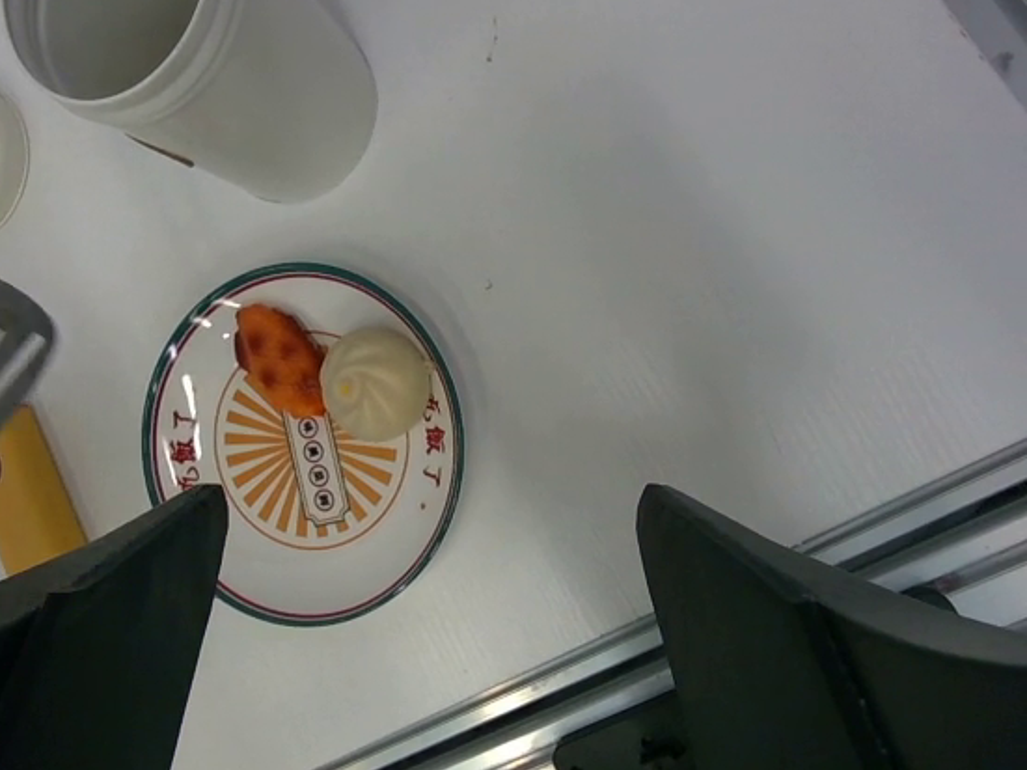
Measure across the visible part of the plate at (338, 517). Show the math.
Actual size: about 19.8 cm
Edges: (205, 296), (407, 583)
Size in pixels = sqrt((407 - 205)^2 + (583 - 296)^2) = 351 px
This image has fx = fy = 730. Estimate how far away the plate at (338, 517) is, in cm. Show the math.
Distance = focal length * actual size / size in pixels = 730 * 19.8 / 351 = 41.2 cm
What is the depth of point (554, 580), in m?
0.378
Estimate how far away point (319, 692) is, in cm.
42.1
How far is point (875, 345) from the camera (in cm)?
33.1
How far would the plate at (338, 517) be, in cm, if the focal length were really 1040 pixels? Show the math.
Distance = focal length * actual size / size in pixels = 1040 * 19.8 / 351 = 58.7 cm
